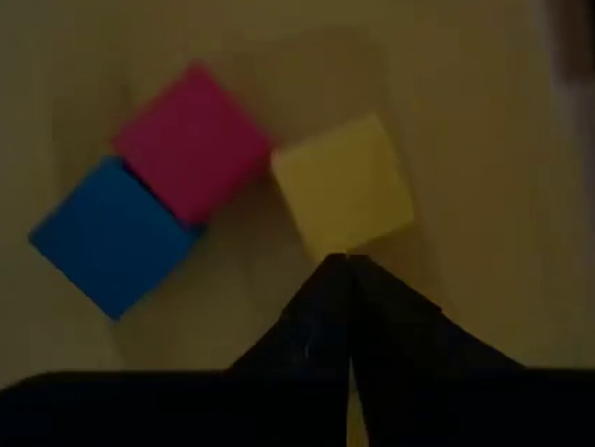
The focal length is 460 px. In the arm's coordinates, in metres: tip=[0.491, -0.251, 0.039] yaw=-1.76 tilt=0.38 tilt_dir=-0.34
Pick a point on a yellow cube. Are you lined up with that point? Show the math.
Yellow cube: at (342, 181)
Spot straight below the gripper: (329, 254)
Error right in the picture ≈ -0.001 m
Error up in the picture ≈ 0.022 m
Picture right, in the arm's axes = (cos(yaw), sin(yaw)) = (cos(-1.76), sin(-1.76)) = (-0.188, -0.982)
Picture up, in the arm's axes = (-sin(yaw), cos(yaw)) = (0.982, -0.188)
Move = error right × picture right + error up × picture up = -0.001 × (-0.188, -0.982) + 0.022 × (0.982, -0.188) = (0.022, -0.003) m
Target = tip + move = (0.491, -0.251) + (0.022, -0.003) = (0.513, -0.254) m
Distance to move = √(0.022² + (-0.003)²) = 0.022 m
Lined up (within 0.02 m)? 0.022 ≥ 0.02, so no
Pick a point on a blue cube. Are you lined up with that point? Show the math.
Blue cube: at (110, 234)
Spot straight below the gripper: (329, 254)
Error right in the picture ≈ -0.059 m
Error up in the picture ≈ 0.008 m
Picture right, in the arm's axes = (cos(yaw), sin(yaw)) = (cos(-1.76), sin(-1.76)) = (-0.188, -0.982)
Picture up, in the arm's axes = (-sin(yaw), cos(yaw)) = (0.982, -0.188)
Move = error right × picture right + error up × picture up = -0.059 × (-0.188, -0.982) + 0.008 × (0.982, -0.188) = (0.019, 0.056) m
Target = tip + move = (0.491, -0.251) + (0.019, 0.056) = (0.510, -0.195) m
Distance to move = √(0.019² + 0.056²) = 0.059 m
Lined up (within 0.02 m)? 0.059 ≥ 0.02, so no
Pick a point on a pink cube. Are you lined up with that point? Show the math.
Pink cube: at (192, 140)
Spot straight below the gripper: (329, 254)
Error right in the picture ≈ -0.039 m
Error up in the picture ≈ 0.032 m
Picture right, in the arm's axes = (cos(yaw), sin(yaw)) = (cos(-1.76), sin(-1.76)) = (-0.188, -0.982)
Picture up, in the arm's axes = (-sin(yaw), cos(yaw)) = (0.982, -0.188)
Move = error right × picture right + error up × picture up = -0.039 × (-0.188, -0.982) + 0.032 × (0.982, -0.188) = (0.039, 0.032) m
Target = tip + move = (0.491, -0.251) + (0.039, 0.032) = (0.530, -0.219) m
Distance to move = √(0.039² + 0.032²) = 0.050 m
Lined up (within 0.02 m)? 0.050 ≥ 0.02, so no
